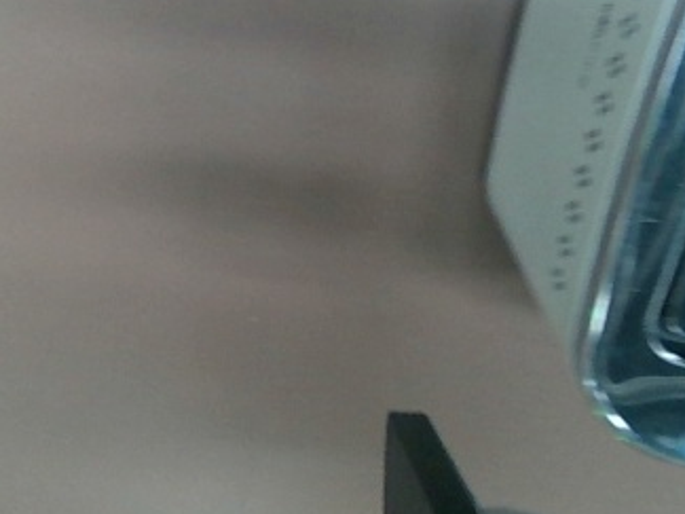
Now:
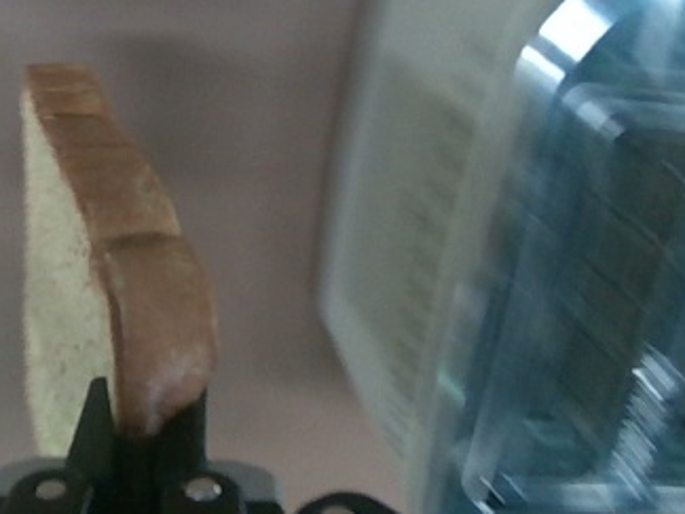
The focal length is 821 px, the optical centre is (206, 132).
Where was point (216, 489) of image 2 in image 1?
on the gripper
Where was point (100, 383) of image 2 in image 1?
on the gripper
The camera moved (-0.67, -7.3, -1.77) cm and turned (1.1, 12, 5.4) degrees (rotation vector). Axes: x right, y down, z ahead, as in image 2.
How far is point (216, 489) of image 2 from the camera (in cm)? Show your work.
In image 1: it moves with the camera, so can't triangulate
Depth ≈ 11.8 cm
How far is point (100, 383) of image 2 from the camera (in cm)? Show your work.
In image 1: it moves with the camera, so can't triangulate
Depth ≈ 15.4 cm
